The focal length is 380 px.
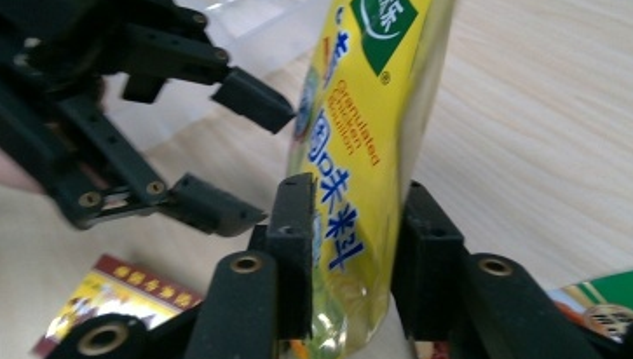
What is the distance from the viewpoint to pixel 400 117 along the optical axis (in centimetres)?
7.7

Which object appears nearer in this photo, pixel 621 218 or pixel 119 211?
pixel 119 211

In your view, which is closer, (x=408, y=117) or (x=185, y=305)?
(x=408, y=117)

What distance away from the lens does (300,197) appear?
0.09 m

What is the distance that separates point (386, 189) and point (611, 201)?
207 millimetres

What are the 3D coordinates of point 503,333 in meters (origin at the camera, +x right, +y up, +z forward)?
(0.027, -0.022, 0.054)

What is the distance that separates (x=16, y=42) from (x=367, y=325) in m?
0.14

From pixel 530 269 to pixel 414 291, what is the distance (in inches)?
6.29

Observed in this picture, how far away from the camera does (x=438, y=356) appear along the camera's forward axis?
0.18 metres

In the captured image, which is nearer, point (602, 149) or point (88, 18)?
point (88, 18)

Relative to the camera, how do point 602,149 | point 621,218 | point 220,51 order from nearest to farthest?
point 220,51, point 621,218, point 602,149

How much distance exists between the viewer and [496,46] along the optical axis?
0.989 feet

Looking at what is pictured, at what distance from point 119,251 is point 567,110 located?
12.32 inches

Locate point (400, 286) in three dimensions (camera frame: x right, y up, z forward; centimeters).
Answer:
(1.8, -2.4, 8.4)

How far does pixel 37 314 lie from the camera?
0.748 feet

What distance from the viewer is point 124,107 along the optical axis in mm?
240

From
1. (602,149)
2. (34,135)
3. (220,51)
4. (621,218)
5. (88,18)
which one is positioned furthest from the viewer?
(602,149)

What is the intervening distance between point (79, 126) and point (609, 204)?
0.878 feet

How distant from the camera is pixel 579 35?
11.63 inches

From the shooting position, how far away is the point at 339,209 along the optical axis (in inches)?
3.53

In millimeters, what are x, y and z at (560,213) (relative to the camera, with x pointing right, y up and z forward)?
(140, -19, 218)

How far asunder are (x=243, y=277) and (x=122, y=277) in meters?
0.17

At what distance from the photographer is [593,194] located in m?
0.22
